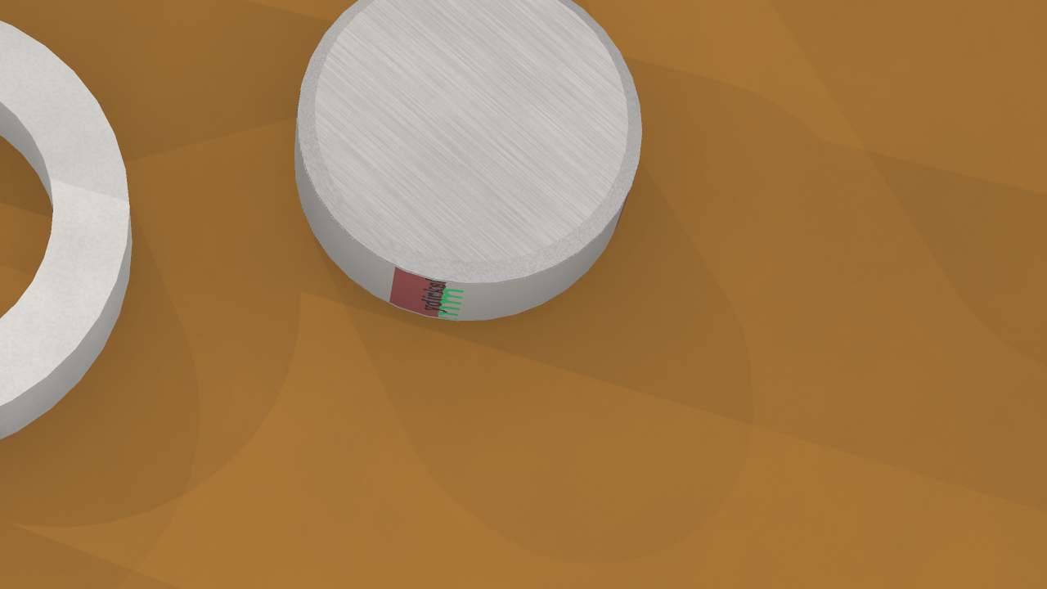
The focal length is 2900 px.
Input: The spot at (615,92) to the can @ (465,150), how far in centimetres?
Output: About 4.1 centimetres, straight-line.
Input: how far away is the spot at (231,100) from the camera in this shot
[centimetres]
Output: I'd estimate 74.1 centimetres.
Input: From this vantage point, how far off is the can @ (465,150) in centimetres?
Output: About 70.5 centimetres from the camera.
